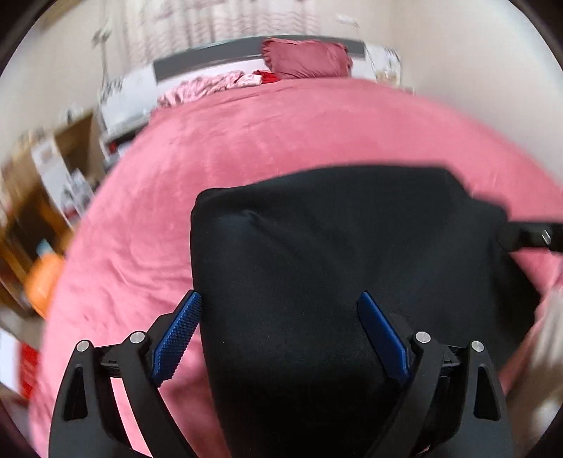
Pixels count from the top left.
* **depth at the point at (359, 283):** 134 millimeters
* **depth at the point at (368, 102):** 638 millimeters
* **depth at the point at (305, 239):** 157 millimeters
